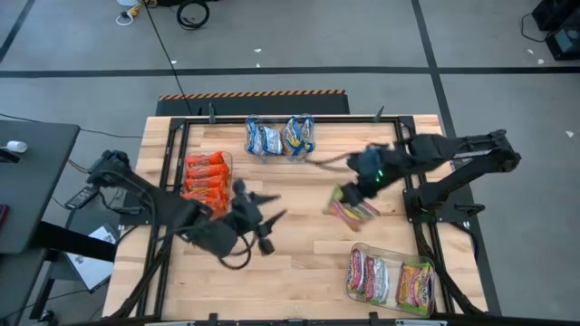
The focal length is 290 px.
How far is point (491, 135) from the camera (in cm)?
63.5
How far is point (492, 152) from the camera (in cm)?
63.1
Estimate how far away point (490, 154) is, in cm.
63.9
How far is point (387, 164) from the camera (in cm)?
58.8
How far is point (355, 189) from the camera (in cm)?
66.0
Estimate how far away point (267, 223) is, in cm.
63.1
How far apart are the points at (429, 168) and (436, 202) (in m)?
0.375
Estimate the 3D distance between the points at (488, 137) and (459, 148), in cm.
8.4
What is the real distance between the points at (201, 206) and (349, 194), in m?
0.320
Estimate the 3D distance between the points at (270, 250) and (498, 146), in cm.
54.2
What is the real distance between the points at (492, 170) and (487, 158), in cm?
3.4
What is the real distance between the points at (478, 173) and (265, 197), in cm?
55.9
